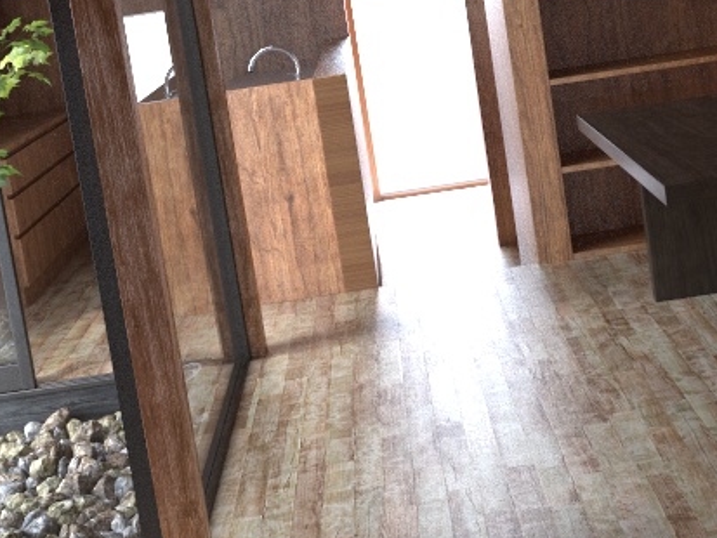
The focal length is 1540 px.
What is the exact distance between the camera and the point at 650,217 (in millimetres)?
5658

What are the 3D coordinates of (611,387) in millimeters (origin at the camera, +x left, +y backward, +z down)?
(-788, -4828, 366)

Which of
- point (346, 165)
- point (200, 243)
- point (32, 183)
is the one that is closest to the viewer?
point (200, 243)

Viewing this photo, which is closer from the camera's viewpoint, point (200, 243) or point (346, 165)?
point (200, 243)

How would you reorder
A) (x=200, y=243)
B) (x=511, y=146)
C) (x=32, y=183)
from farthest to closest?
1. (x=32, y=183)
2. (x=511, y=146)
3. (x=200, y=243)

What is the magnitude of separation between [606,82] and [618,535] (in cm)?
346

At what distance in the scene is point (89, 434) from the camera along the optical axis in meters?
5.51

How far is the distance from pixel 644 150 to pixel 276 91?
217 centimetres

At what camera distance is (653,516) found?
150 inches

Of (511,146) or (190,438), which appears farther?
(511,146)

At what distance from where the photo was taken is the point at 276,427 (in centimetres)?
496

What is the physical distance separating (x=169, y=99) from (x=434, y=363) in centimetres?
135

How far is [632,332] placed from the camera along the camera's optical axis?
539cm

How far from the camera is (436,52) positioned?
11109mm

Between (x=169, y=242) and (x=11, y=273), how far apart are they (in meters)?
1.58

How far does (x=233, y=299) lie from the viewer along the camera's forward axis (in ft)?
18.8

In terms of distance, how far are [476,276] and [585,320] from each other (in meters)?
1.00

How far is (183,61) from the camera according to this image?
526cm

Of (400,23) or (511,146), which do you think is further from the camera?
(400,23)

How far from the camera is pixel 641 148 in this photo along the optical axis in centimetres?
477

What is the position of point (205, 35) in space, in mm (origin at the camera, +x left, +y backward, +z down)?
(560, -5591, -855)

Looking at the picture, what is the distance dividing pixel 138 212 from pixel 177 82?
5.03ft

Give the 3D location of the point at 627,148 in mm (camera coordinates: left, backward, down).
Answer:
(-845, -4810, -379)
